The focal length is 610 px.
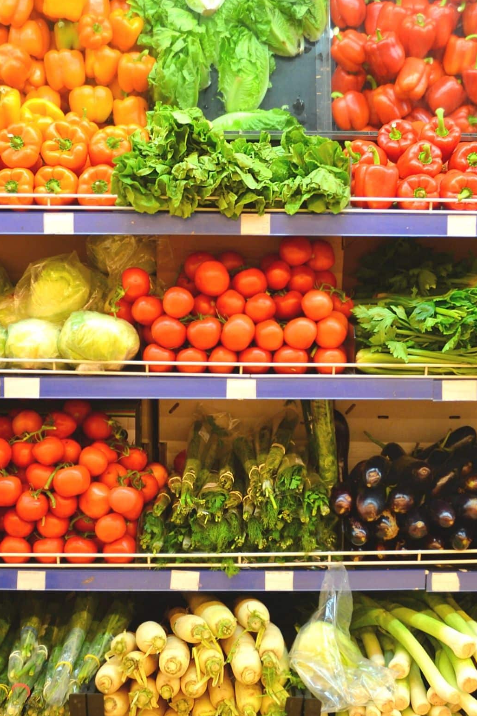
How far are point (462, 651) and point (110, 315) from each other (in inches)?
66.9

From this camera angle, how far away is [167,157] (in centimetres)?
186

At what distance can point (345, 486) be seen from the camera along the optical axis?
7.80 ft

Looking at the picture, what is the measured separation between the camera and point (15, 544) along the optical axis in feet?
7.15

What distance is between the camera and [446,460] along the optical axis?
8.18 feet

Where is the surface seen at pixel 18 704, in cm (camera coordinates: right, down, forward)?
(-73, 115, 203)

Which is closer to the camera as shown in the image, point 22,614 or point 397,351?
point 397,351

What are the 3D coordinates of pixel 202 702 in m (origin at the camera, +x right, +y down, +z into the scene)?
(-0.13, 1.19, 2.13)

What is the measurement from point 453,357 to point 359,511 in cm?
67

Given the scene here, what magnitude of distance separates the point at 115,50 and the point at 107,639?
2229mm

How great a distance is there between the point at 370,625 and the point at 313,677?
378mm

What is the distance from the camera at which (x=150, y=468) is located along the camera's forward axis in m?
2.39

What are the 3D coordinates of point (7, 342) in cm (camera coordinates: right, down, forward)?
(-82, -6, 213)

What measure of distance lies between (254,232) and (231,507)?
1.00 meters

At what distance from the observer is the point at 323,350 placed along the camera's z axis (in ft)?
7.04

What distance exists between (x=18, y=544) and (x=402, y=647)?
145 cm

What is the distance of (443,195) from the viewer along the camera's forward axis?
6.77 ft

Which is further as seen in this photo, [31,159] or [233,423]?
[233,423]

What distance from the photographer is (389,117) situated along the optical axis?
242 cm

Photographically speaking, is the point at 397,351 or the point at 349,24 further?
the point at 349,24

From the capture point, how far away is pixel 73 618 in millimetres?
2339
